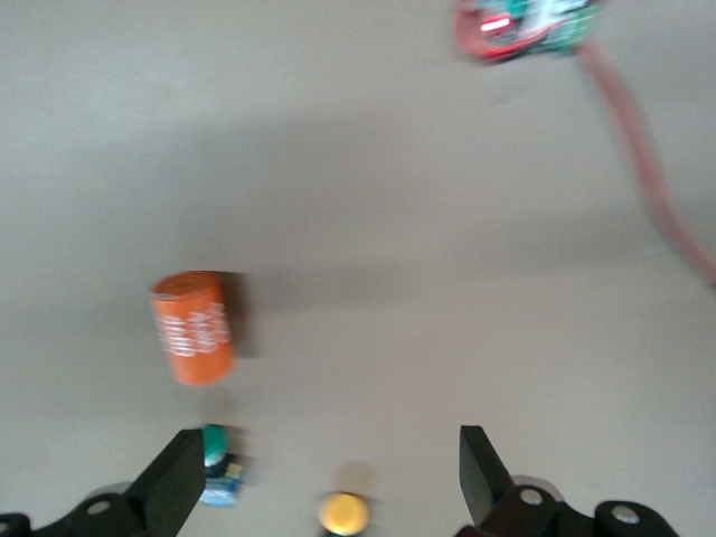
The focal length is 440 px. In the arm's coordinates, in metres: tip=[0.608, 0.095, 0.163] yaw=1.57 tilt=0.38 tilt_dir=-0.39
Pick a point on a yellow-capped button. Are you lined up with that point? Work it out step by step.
Yellow-capped button: at (344, 511)
Spot straight below the gripper: (380, 258)
Offset right in the image ≈ -0.035 m
Offset up in the image ≈ -0.256 m
Image right, in the arm's axes = (cos(yaw), sin(yaw)) = (cos(1.57), sin(1.57)) = (0.001, 1.000)
Image up, in the arm's axes = (-sin(yaw), cos(yaw)) = (-1.000, 0.001)
Move = offset right · image right + offset up · image up = -0.035 · (0.001, 1.000) + (-0.256) · (-1.000, 0.001) = (0.256, -0.035) m
New position = tip + move = (0.608, 0.095) + (0.256, -0.035) = (0.864, 0.060) m
Distance to move = √(0.256² + (-0.035)²) = 0.258 m
Lined up (within 0.02 m)? 0.258 ≥ 0.02, so no
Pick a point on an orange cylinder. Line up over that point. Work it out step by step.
Orange cylinder: at (187, 301)
Spot straight below the gripper: (380, 258)
Offset right in the image ≈ -0.137 m
Offset up in the image ≈ -0.023 m
Image right, in the arm's axes = (cos(yaw), sin(yaw)) = (cos(1.57), sin(1.57)) = (0.001, 1.000)
Image up, in the arm's axes = (-sin(yaw), cos(yaw)) = (-1.000, 0.001)
Move = offset right · image right + offset up · image up = -0.137 · (0.001, 1.000) + (-0.023) · (-1.000, 0.001) = (0.023, -0.137) m
New position = tip + move = (0.608, 0.095) + (0.023, -0.137) = (0.631, -0.042) m
Distance to move = √(0.023² + (-0.137)²) = 0.139 m
Already lined up (within 0.02 m)? 0.139 ≥ 0.02, so no
